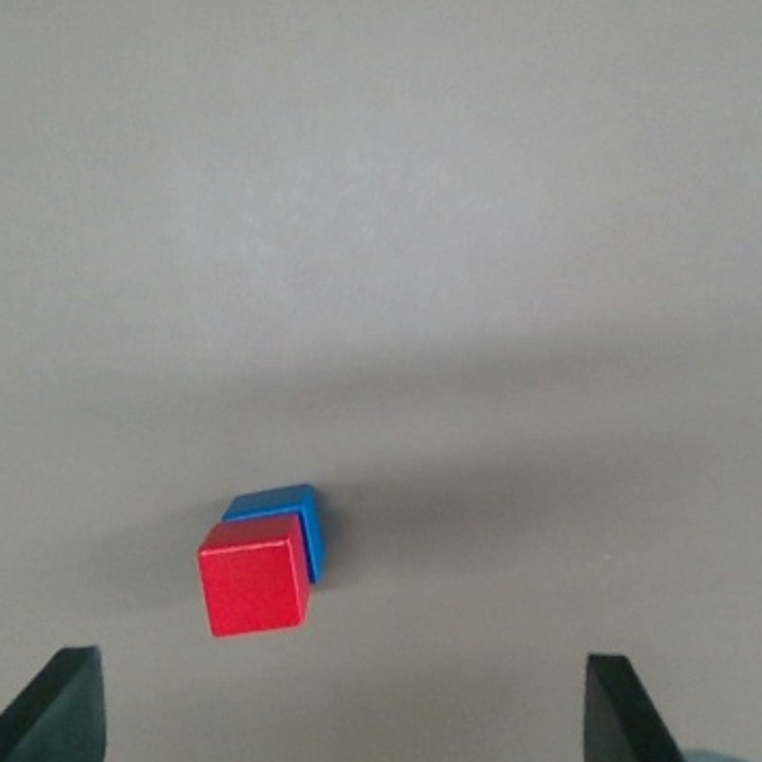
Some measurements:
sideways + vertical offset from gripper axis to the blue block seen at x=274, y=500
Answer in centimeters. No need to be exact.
It's 6 cm to the left and 6 cm down.
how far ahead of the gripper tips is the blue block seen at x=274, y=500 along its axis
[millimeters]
Roughly 324 mm.
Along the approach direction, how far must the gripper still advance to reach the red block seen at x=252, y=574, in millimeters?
253 mm from the fingertips.
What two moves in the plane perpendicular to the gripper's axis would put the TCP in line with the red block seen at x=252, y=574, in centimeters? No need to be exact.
The alignment correction needed for the red block seen at x=252, y=574 in the gripper frame is 7 cm to the left and 7 cm down.
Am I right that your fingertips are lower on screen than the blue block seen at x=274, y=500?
Yes.
